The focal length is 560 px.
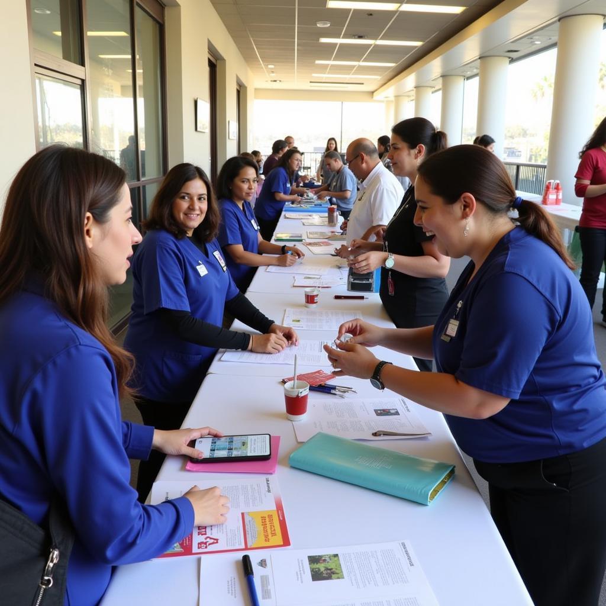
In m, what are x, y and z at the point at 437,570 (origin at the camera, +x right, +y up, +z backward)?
(0.23, -0.46, -0.95)

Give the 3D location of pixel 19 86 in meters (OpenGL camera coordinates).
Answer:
(-1.31, 1.00, -2.56)

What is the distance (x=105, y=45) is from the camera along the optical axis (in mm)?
4137

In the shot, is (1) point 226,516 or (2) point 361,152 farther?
(2) point 361,152

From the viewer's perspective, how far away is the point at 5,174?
2.48 metres

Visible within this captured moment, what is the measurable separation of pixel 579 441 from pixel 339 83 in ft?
53.3

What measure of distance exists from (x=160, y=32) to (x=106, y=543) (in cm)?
596

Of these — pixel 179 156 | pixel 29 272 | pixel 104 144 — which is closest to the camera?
pixel 29 272

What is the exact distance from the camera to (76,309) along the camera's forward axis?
2.94 ft

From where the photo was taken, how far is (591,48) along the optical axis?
266 inches

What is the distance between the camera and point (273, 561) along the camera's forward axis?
37.8 inches

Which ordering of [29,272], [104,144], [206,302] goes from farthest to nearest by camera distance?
[104,144], [206,302], [29,272]

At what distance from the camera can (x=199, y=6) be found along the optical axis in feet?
22.1

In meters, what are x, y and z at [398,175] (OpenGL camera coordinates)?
(0.48, 0.64, -2.81)

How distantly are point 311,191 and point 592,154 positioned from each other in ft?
16.3

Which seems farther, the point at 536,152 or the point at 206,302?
the point at 536,152

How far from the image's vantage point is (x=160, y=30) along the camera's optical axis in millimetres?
5758

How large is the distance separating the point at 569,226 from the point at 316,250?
2.43 meters

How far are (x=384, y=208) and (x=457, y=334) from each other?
7.01 ft

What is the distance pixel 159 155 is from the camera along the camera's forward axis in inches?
234

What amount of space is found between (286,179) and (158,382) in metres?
4.37

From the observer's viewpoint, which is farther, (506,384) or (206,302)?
(206,302)

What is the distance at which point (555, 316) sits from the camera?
1.09m
